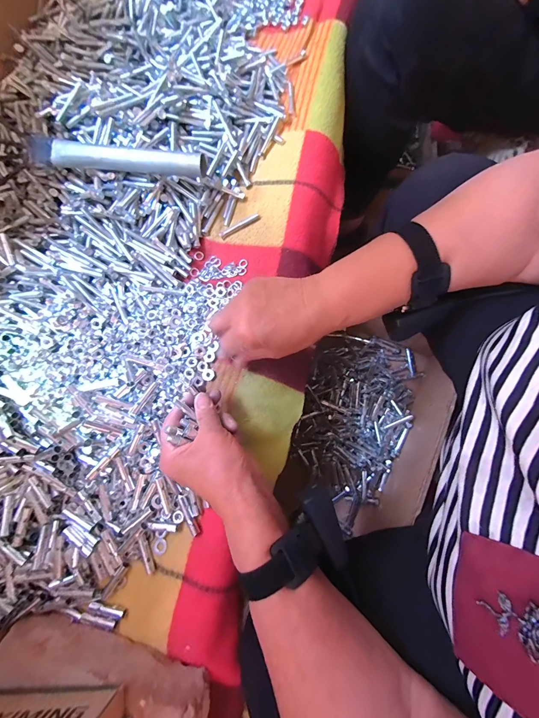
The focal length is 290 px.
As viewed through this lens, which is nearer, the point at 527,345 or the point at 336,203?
the point at 527,345

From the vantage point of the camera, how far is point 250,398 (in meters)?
0.35

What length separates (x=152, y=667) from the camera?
0.30 m

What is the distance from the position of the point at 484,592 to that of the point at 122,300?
0.45m

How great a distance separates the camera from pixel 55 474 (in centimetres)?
36.9

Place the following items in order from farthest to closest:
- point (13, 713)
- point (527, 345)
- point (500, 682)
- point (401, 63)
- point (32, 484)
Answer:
point (401, 63)
point (32, 484)
point (13, 713)
point (527, 345)
point (500, 682)

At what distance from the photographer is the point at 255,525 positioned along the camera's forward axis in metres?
0.25

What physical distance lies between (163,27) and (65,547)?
72.8 centimetres

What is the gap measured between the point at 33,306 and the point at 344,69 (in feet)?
1.77

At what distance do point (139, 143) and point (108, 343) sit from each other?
0.25 meters

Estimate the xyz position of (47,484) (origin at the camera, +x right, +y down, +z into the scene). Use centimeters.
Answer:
(-27.6, 15.6, 36.5)

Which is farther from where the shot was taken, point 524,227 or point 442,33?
point 442,33

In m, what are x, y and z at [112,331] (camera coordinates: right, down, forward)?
(-0.193, -0.033, 0.362)

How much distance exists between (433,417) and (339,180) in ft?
1.24

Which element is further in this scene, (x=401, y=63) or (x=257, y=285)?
(x=401, y=63)

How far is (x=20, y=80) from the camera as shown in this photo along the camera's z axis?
407 mm

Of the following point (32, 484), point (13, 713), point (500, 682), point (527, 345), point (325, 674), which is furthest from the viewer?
point (32, 484)

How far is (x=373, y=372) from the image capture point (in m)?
0.56

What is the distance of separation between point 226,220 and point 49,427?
347mm

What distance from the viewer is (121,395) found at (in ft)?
1.14

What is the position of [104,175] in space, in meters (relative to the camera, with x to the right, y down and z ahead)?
(-0.204, -0.227, 0.363)

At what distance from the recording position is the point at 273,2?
1.554 feet

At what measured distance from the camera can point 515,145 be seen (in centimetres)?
56.8
